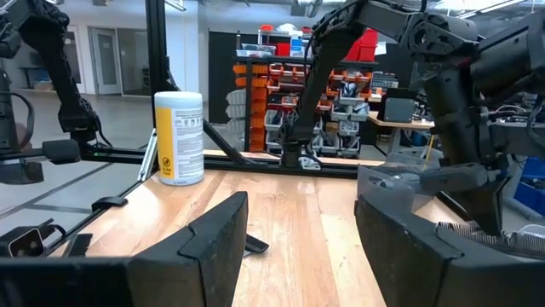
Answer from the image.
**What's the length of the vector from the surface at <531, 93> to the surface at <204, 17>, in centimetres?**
545.2 cm

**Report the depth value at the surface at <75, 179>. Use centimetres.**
288.8 cm

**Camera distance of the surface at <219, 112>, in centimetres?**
488.3 cm

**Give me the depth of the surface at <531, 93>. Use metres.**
0.276 m

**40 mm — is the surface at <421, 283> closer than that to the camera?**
no

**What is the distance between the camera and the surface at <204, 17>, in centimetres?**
492.4 cm

